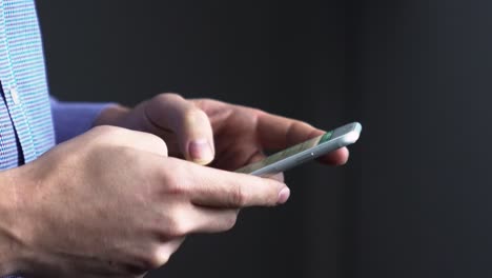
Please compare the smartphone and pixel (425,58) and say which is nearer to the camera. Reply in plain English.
Of pixel (425,58) and the smartphone, the one nearer the lens is the smartphone.
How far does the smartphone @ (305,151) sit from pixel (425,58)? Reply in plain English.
Measured in 3D, the distance from pixel (425,58) to the smartphone @ (305,151) is 37.7 centimetres.
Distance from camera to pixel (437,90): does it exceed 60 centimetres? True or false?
true
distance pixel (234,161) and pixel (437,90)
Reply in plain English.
A straight line from pixel (234,161) to pixel (437,90) would be 25.2 centimetres long.
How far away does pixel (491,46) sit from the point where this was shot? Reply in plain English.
The range from the camera to pixel (491,46) is 91.4 centimetres.
